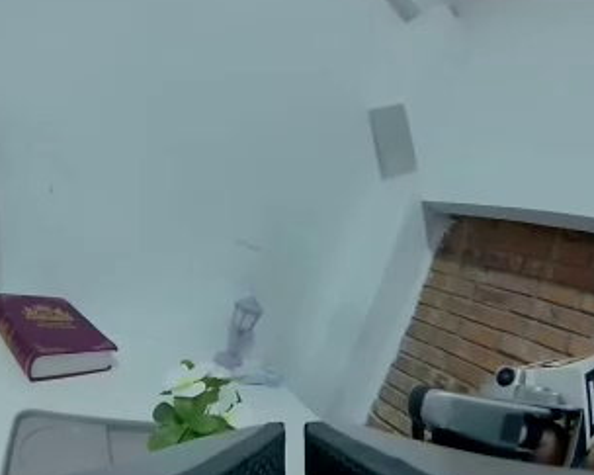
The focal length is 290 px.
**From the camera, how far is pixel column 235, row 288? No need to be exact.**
755 millimetres.

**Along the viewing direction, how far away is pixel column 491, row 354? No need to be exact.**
679 millimetres.

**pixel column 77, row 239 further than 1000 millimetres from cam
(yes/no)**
No.

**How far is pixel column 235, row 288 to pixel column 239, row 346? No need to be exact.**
154 millimetres.

